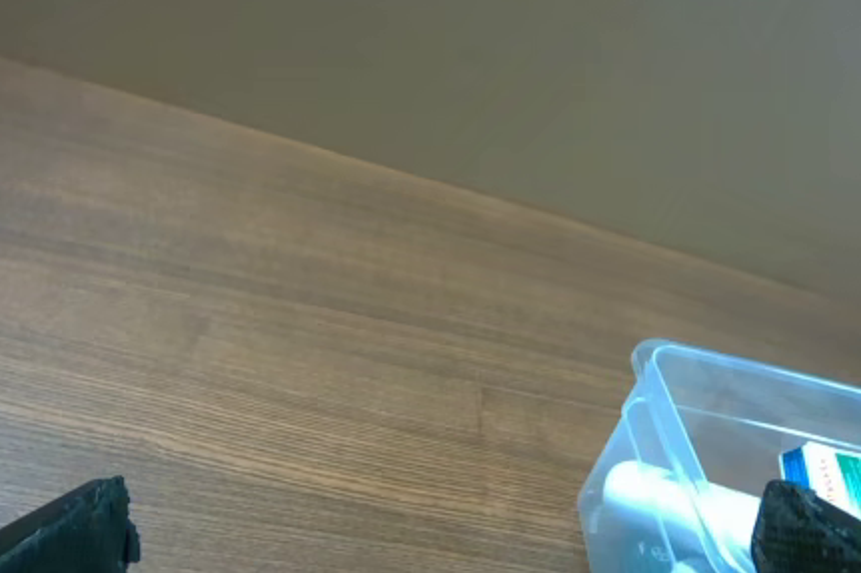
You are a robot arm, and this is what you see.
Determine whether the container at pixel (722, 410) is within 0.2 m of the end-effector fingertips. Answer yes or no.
No.
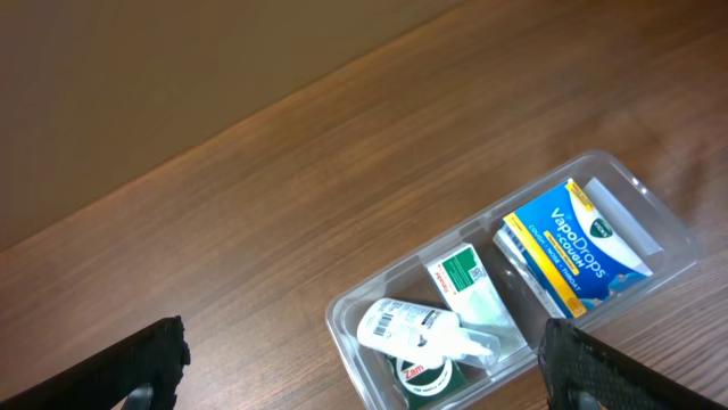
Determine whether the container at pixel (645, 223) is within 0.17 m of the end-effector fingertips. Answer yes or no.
No.
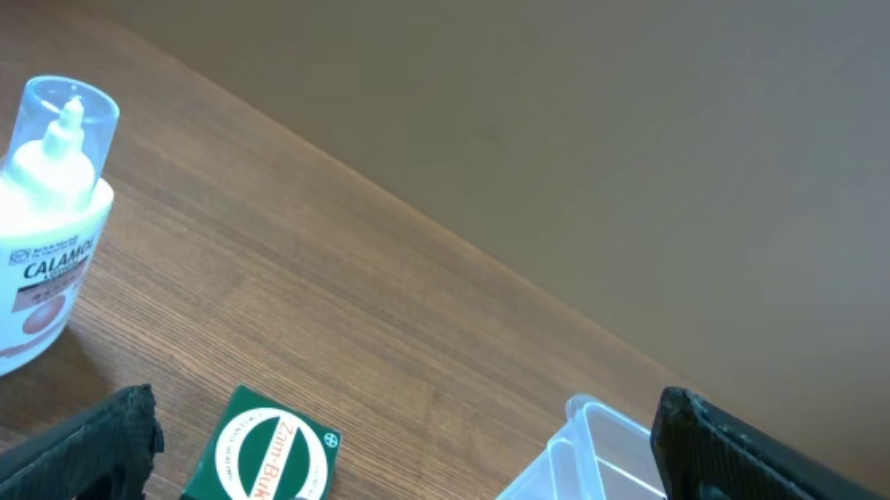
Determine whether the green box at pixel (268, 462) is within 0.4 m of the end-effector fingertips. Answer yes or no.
Yes.
